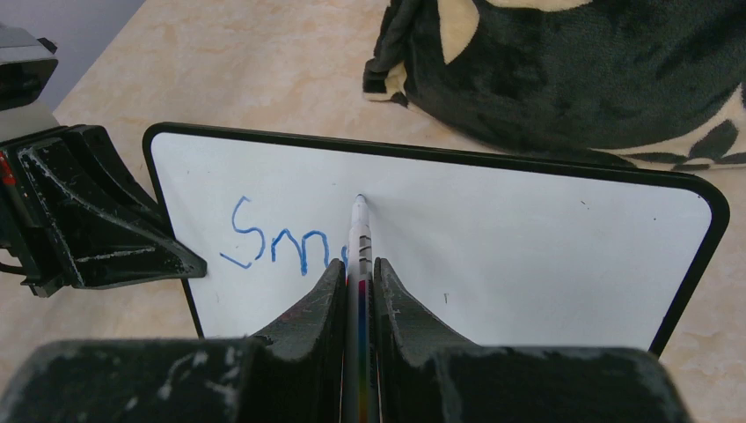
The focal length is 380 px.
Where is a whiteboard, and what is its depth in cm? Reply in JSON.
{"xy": [542, 255], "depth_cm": 18.5}
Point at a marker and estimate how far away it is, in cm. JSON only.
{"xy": [361, 367], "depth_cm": 9.5}
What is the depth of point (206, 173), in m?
0.22
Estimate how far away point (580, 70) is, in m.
0.27
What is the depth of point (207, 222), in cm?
24.3
